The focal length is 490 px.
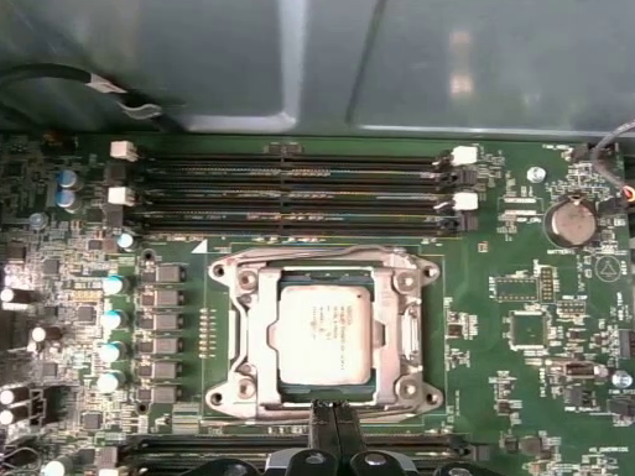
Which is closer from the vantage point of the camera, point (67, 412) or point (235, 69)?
point (235, 69)

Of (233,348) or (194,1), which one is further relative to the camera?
(233,348)

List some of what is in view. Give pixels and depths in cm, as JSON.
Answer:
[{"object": "cpu", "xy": [323, 334], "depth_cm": 21.1}, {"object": "green motherboard", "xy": [534, 327], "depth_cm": 22.4}]

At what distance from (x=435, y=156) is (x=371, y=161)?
0.030 meters

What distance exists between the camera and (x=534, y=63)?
6.74 inches

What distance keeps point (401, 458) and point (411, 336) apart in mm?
100

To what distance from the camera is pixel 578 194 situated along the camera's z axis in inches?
9.05

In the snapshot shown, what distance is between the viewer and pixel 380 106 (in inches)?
8.12

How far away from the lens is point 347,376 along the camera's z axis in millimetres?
208

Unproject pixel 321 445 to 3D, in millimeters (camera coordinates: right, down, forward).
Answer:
(1, 55, 127)

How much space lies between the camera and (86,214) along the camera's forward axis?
222mm

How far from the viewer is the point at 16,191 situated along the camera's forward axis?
222 millimetres

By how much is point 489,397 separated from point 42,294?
0.674 feet

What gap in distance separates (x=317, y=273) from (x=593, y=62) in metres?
0.130

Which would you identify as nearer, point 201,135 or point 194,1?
point 194,1

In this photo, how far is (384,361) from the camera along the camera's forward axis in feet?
0.692

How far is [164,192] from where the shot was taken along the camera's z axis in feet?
0.731

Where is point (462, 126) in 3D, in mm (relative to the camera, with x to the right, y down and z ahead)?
(66, -51, 226)
